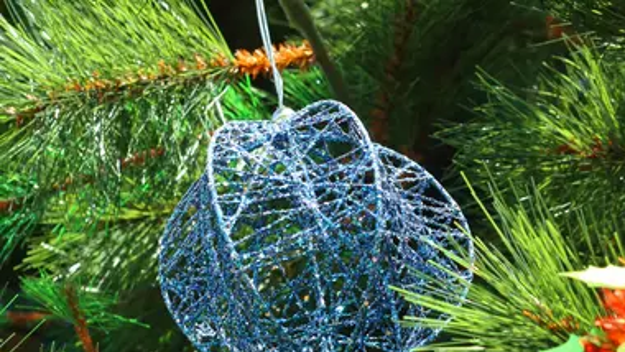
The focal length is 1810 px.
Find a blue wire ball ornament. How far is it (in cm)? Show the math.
Pixel: (311, 255)
Opposite edges: (166, 232), (469, 282)
Size in the image = √((469 - 166)² + (282 - 232)²) = 307 px
True size ≈ 8.0 cm
Depth = focal length · true size / size in the image = 1810 · 8.0 / 307 = 47.2 cm
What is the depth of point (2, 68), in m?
0.533
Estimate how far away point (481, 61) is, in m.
0.669
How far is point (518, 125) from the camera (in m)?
0.557
